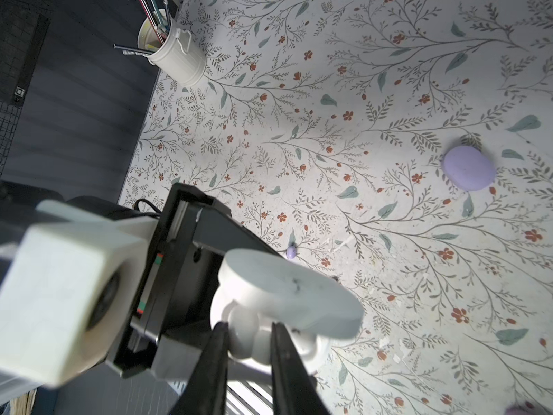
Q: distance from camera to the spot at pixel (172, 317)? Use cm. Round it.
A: Approximately 12 cm
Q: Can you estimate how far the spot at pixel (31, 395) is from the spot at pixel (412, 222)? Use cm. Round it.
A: Approximately 94 cm
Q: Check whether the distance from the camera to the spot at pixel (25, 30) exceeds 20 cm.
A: Yep
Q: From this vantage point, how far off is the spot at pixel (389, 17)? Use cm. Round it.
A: Approximately 40 cm
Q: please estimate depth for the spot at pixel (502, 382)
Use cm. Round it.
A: Approximately 32 cm
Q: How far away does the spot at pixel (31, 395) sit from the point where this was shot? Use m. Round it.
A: Approximately 0.53 m
